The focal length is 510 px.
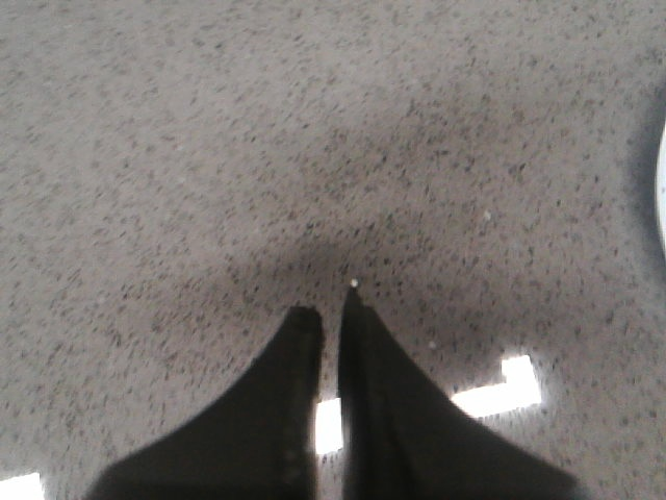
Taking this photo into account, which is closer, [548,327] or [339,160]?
[548,327]

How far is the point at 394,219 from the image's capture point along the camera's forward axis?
8.79 inches

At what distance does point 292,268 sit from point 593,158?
13.6cm

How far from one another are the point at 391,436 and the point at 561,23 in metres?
0.214

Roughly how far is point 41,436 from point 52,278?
71 mm

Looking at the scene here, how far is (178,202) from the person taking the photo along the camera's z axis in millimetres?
238

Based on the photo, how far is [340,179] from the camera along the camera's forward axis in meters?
0.229

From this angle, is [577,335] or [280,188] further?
[280,188]

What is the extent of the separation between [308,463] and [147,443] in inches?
7.58

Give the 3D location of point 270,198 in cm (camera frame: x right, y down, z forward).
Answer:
(-2.9, -1.3, 23.2)

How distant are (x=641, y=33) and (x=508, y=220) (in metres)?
0.098

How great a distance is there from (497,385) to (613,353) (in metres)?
0.047

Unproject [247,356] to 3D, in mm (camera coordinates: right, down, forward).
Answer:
(-38, 57, 224)

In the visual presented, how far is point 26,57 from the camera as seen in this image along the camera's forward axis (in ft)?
0.849

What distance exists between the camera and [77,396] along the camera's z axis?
23.2 centimetres

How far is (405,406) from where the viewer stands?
7.6 cm

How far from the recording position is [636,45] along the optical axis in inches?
8.60

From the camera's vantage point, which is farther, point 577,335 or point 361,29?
point 361,29

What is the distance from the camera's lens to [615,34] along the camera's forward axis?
22.0cm

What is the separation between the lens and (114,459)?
0.740ft

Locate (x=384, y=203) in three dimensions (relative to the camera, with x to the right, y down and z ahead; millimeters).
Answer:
(22, -10, 225)
